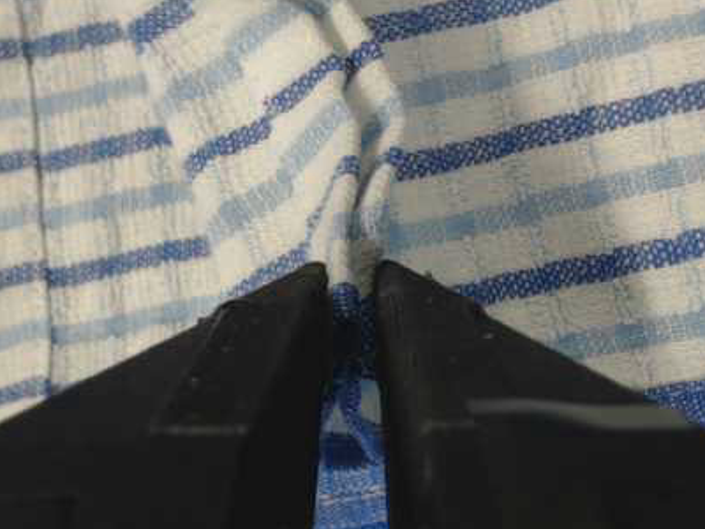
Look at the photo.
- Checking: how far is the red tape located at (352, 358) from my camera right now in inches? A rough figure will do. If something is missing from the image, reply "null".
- null
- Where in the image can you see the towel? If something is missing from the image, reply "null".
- (591, 80)
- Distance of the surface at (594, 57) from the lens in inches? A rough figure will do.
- It's roughly 9 inches from the lens.
